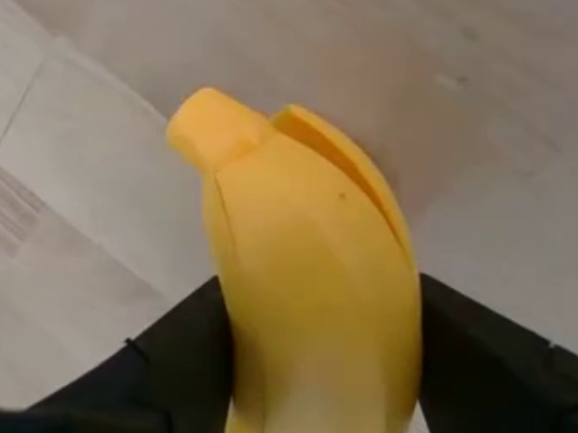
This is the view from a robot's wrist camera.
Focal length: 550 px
- the yellow banana at x=311, y=302 → the surface at x=348, y=324 length: 0.7 cm
- estimated depth of the yellow banana at x=311, y=302: 8.2 cm
- closer: the surface at x=5, y=271 or the surface at x=432, y=408: The surface at x=432, y=408
- the surface at x=50, y=26 depth (from camera): 13.8 cm
